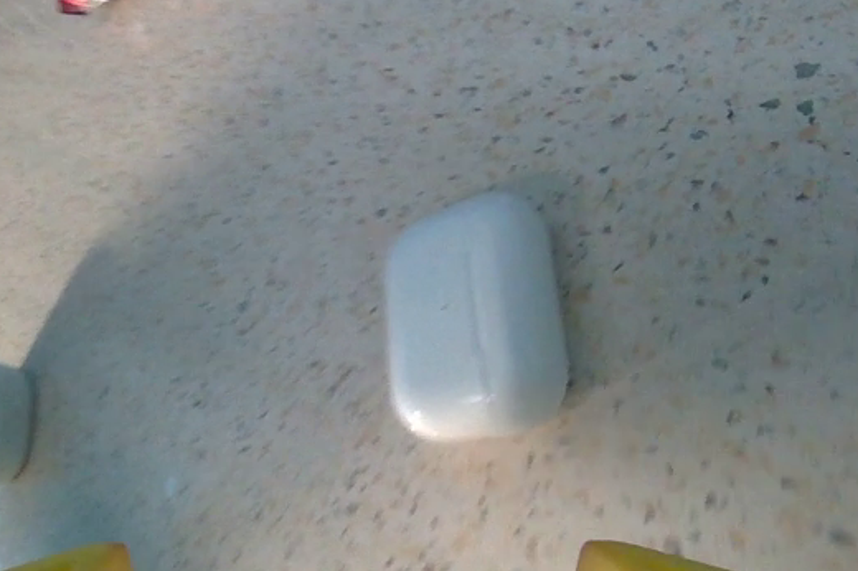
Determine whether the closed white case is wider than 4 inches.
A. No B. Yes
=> A.
